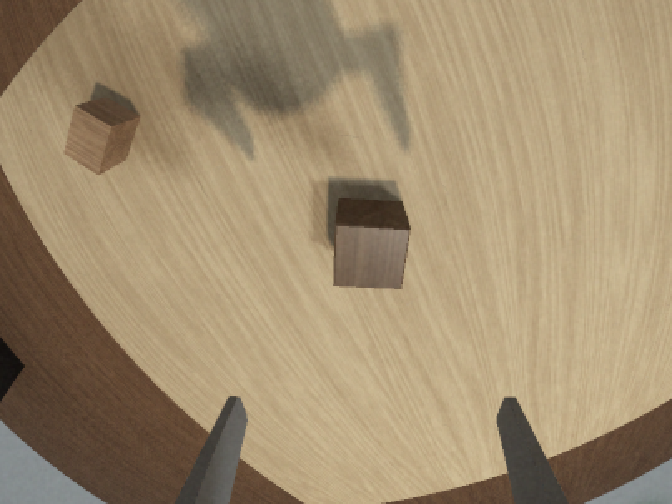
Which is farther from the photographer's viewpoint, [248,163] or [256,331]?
[256,331]

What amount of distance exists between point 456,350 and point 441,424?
0.136m

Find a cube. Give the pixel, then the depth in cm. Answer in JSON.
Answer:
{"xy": [100, 133], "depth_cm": 19.1}

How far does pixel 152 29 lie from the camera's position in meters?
0.190

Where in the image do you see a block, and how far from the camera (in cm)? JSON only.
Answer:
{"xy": [370, 243], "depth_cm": 21.4}

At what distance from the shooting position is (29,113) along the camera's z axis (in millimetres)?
216

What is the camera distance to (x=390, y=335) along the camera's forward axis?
0.310 m

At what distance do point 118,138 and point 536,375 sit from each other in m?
0.456

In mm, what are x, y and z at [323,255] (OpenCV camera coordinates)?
(-10, 3, 272)

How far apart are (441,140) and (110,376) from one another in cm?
194.9

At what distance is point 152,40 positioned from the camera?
7.65 inches

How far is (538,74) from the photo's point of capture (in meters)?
0.192

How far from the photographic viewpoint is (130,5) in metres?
0.180

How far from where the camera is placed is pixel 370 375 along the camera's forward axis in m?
0.338

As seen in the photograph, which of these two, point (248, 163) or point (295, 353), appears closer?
point (248, 163)

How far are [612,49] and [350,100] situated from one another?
0.204 meters

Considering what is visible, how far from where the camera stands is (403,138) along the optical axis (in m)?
0.224

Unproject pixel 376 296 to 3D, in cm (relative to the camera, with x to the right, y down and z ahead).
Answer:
(3.4, 3.7, 28.9)
